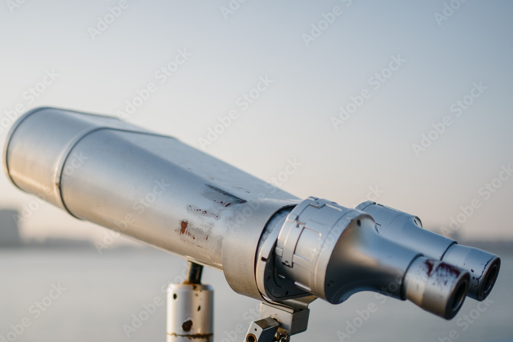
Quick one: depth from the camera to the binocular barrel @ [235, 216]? 72.3 centimetres
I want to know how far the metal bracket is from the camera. 74.8 centimetres
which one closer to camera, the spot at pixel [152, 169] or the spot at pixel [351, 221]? The spot at pixel [351, 221]
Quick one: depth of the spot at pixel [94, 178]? 84.7 centimetres
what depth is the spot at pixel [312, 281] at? 65.1 centimetres
